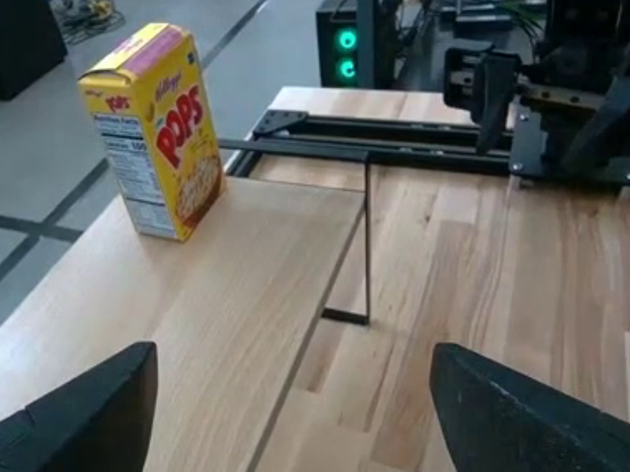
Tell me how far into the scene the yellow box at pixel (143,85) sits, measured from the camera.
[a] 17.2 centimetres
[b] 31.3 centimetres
b

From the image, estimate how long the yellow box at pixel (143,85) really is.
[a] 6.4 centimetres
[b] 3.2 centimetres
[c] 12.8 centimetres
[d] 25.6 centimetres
c

